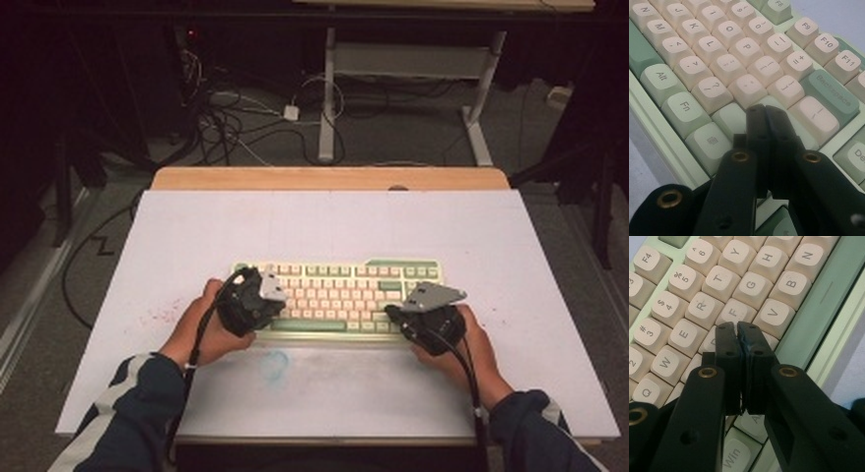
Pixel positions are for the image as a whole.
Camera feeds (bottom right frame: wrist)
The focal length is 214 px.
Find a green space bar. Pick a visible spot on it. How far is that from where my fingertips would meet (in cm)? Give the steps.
Where the fingertips would meet: at (733, 344), depth ≈ 10.8 cm
Green space bar: at (830, 295), depth ≈ 14.0 cm
Ahead = object depth - fingertip depth = 14.0 - 10.8 = 3.2 cm
Right of the fingertips ≈ 6.5 cm
Down from the fingertips ≈ -3.4 cm
Total distance = √(ahead² + right² + down²) = √(3.2² + 6.5² + (-3.4)²) = 8.0 cm
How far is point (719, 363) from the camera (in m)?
0.09
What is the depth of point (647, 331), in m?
0.15
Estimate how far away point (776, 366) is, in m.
0.09
